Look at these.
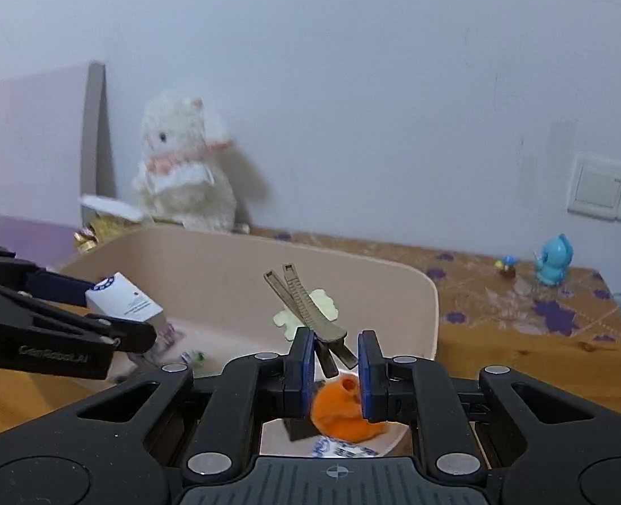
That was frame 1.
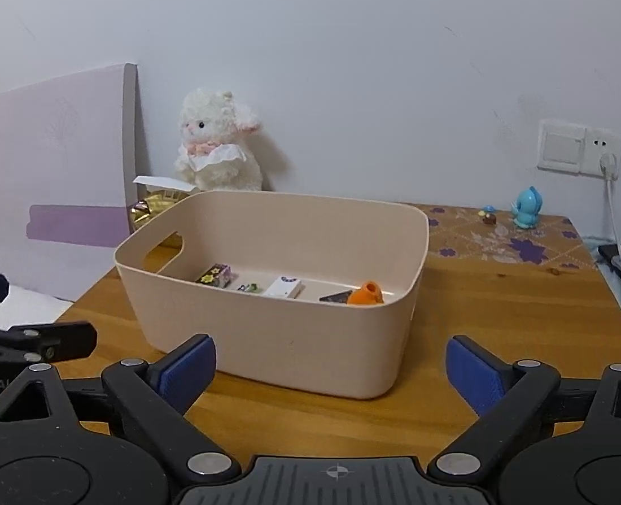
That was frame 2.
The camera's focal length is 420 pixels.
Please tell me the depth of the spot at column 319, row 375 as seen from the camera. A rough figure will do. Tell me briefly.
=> Looks like 0.34 m.
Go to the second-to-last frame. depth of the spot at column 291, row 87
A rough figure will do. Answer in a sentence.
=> I'd say 0.57 m.
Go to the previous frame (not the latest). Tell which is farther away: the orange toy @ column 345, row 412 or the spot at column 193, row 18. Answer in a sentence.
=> The spot at column 193, row 18 is the farther one.
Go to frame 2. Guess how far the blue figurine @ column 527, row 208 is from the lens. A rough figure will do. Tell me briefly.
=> 0.62 m or so.
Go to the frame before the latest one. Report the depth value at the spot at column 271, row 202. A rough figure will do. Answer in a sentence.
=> Its depth is about 0.65 m.
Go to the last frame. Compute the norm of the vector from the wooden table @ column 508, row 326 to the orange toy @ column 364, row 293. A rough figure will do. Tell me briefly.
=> ~0.17 m
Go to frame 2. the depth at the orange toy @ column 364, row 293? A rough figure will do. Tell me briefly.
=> 0.42 m, roughly.
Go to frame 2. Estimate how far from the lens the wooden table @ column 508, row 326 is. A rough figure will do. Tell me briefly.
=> Roughly 0.43 m.
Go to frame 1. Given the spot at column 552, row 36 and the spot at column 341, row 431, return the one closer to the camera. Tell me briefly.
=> Going with the spot at column 341, row 431.
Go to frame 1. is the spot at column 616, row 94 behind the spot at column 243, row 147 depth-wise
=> No
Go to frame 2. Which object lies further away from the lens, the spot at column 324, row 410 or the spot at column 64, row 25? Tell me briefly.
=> Looks like the spot at column 64, row 25.
